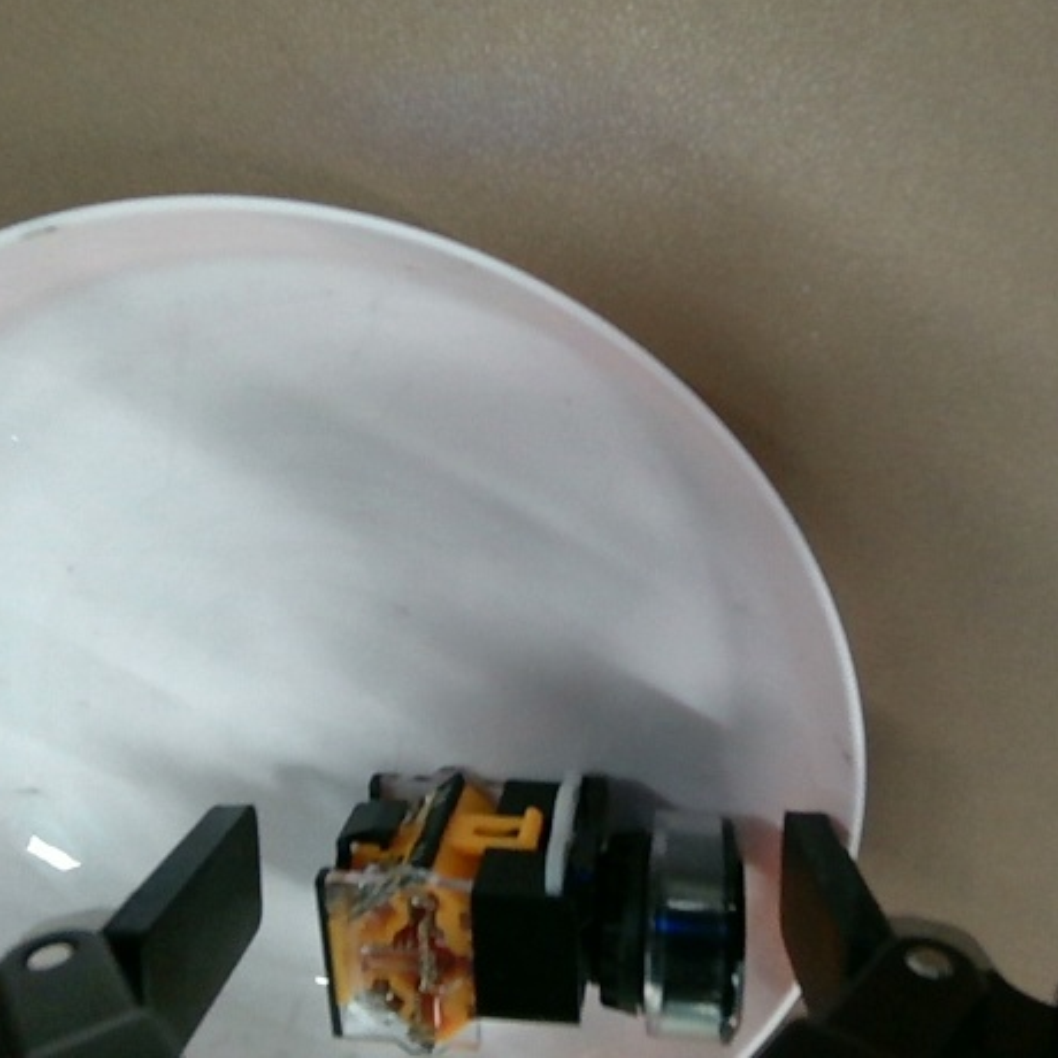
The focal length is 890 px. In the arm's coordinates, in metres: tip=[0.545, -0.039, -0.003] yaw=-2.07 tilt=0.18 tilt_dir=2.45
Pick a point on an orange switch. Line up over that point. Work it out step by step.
Orange switch: pixel (514, 921)
Spot straight below the gripper: (529, 833)
Gap right in the picture ≈ 0.001 m
Gap up in the picture ≈ 0.010 m (measured parallel to the ground, though from here the point appears below the landing spot)
Picture right, in the arm's axes = (cos(yaw), sin(yaw)) = (cos(-2.07), sin(-2.07)) = (-0.479, -0.878)
Picture up, in the arm's axes = (-sin(yaw), cos(yaw)) = (0.878, -0.479)
Move = gap right · picture right + gap up · picture up = 0.001 · (-0.479, -0.878) + 0.010 · (0.878, -0.479) = (0.008, -0.006) m
Target = tip + move = (0.545, -0.039) + (0.008, -0.006) = (0.553, -0.045) m
Length of the move = √(0.008² + (-0.006)²) = 0.010 m
Lined up to begin with (within 0.02 m)? 0.010 < 0.02, so yes
